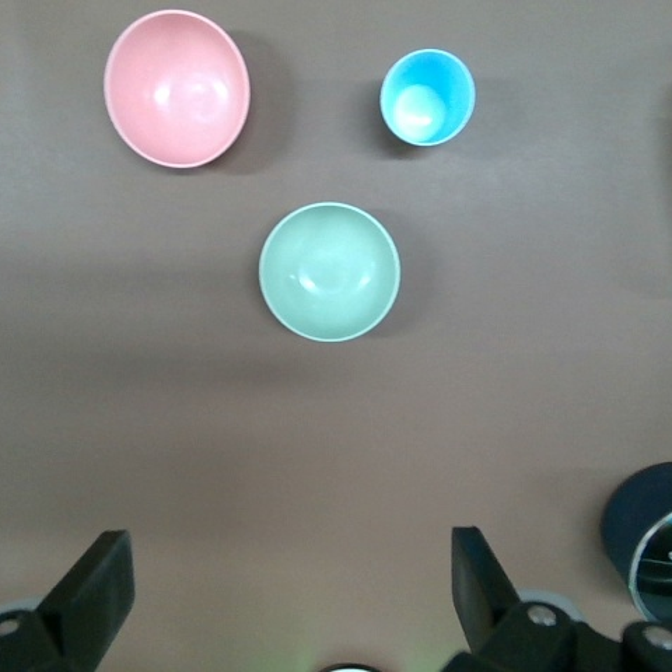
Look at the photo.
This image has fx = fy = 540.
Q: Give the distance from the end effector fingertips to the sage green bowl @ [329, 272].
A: 42.4 centimeters
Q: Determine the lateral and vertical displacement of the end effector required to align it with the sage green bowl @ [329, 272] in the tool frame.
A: 1.5 centimeters to the right, then 8.1 centimeters up
